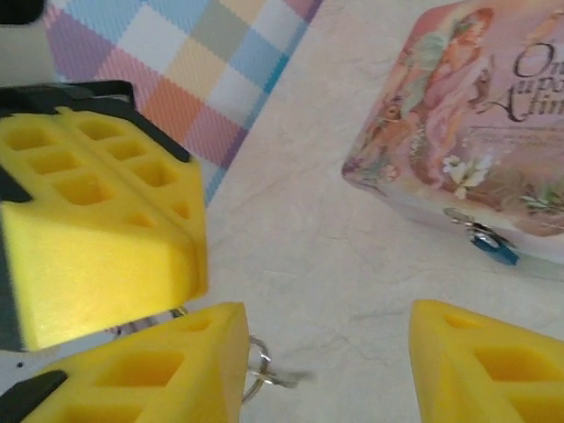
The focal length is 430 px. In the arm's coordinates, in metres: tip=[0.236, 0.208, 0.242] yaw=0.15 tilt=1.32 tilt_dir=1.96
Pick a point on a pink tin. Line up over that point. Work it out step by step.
Pink tin: at (523, 138)
Going straight down, the gripper lands: below the picture
Error right in the picture ≈ 0.029 m
Error up in the picture ≈ 0.148 m
Picture right, in the arm's axes = (cos(yaw), sin(yaw)) = (cos(0.15), sin(0.15)) = (0.989, 0.149)
Picture up, in the arm's axes = (-sin(yaw), cos(yaw)) = (-0.149, 0.989)
Move = error right · picture right + error up · picture up = 0.029 · (0.989, 0.149) + 0.148 · (-0.149, 0.989) = (0.007, 0.151) m
Goal = tip + move = (0.236, 0.208) + (0.007, 0.151) = (0.243, 0.359) m
Length of the move = √(0.007² + 0.151²) = 0.151 m
Already lined up (within 0.02 m)? 0.151 ≥ 0.02, so no
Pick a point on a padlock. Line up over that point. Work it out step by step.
Padlock: at (490, 245)
Going straight down, the gripper lands: below the picture
Error right in the picture ≈ -0.024 m
Error up in the picture ≈ 0.119 m
Picture right, in the arm's axes = (cos(yaw), sin(yaw)) = (cos(0.15), sin(0.15)) = (0.989, 0.149)
Picture up, in the arm's axes = (-sin(yaw), cos(yaw)) = (-0.149, 0.989)
Move = error right · picture right + error up · picture up = -0.024 · (0.989, 0.149) + 0.119 · (-0.149, 0.989) = (-0.041, 0.114) m
Goal = tip + move = (0.236, 0.208) + (-0.041, 0.114) = (0.195, 0.322) m
Length of the move = √((-0.041)² + 0.114²) = 0.121 m
Already lined up (within 0.02 m)? 0.121 ≥ 0.02, so no
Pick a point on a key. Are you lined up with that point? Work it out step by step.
Key: at (268, 369)
Going straight down, the gripper lands: below the picture
Error right in the picture ≈ -0.299 m
Error up in the picture ≈ 0.115 m
Picture right, in the arm's axes = (cos(yaw), sin(yaw)) = (cos(0.15), sin(0.15)) = (0.989, 0.149)
Picture up, in the arm's axes = (-sin(yaw), cos(yaw)) = (-0.149, 0.989)
Move = error right · picture right + error up · picture up = -0.299 · (0.989, 0.149) + 0.115 · (-0.149, 0.989) = (-0.313, 0.069) m
Goal = tip + move = (0.236, 0.208) + (-0.313, 0.069) = (-0.077, 0.277) m
Length of the move = √((-0.313)² + 0.069²) = 0.321 m
Lined up (within 0.02 m)? 0.321 ≥ 0.02, so no
